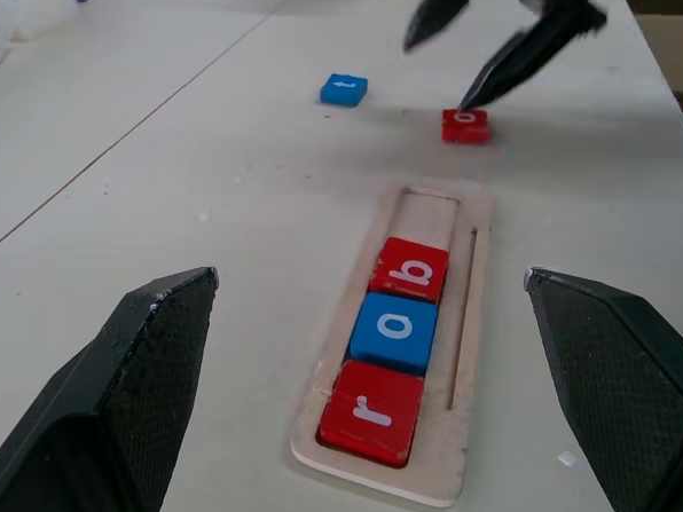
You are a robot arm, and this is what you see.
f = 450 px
How far is the surface at (628, 85) to the surface at (458, 206)? Reply in plain English.
A straight line from the surface at (628, 85) to the surface at (458, 206) would be 8.9 inches long.
Range to the surface at (452, 265)? Reply in plain English.
From where the picture was taken, the surface at (452, 265) is about 8.2 inches away.
Say the depth of the surface at (458, 206). Reply in plain English.
The surface at (458, 206) sits 9.5 inches from the camera.
How far do you reckon the surface at (452, 265) is from the surface at (414, 167)? Reply in plain English.
The actual distance between the surface at (452, 265) and the surface at (414, 167) is close to 3.3 inches.
Is the surface at (141, 466) or the surface at (628, 85) the nearer one? Reply in plain English.
In this photo, of the surface at (141, 466) and the surface at (628, 85), the one closer to the camera is the surface at (141, 466).
How far into the scene is the surface at (439, 18), counting from the camera? Reply in plain English.
Looking through the camera, the surface at (439, 18) is about 11.1 inches away.
For the surface at (414, 167) and the surface at (271, 418), which is farther from the camera? Reply in plain English.
Checking the surface at (414, 167) against the surface at (271, 418), the farther from the camera turns out to be the surface at (414, 167).
Find the real distance, not the image one, between the surface at (439, 18) and the surface at (271, 418). Reply in plain English.
The vector from the surface at (439, 18) to the surface at (271, 418) has a length of 10.2 inches.
